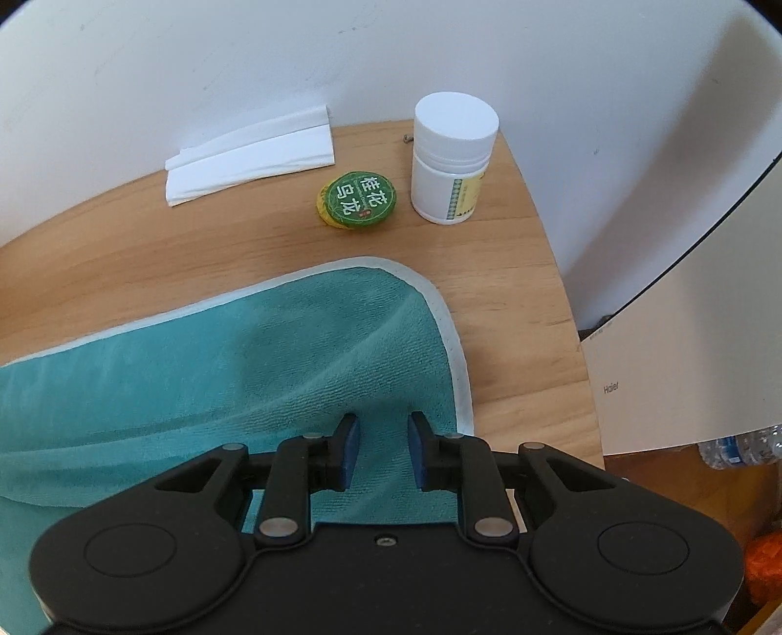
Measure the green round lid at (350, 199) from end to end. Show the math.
Physical span ≈ 4.4 cm
Edges: (324, 199), (396, 199)
Apparent span = 396 - 324 = 72 px
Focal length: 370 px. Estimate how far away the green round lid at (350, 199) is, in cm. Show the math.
Distance from the camera = focal length · physical span / apparent span = 370 · 4.4 / 72 = 22.6 cm
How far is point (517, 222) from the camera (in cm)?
22.7
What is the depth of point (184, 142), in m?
0.223
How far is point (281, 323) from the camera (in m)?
0.200
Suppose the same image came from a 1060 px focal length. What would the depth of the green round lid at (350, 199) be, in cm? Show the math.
Distance from the camera = focal length · physical span / apparent span = 1060 · 4.4 / 72 = 64.8 cm
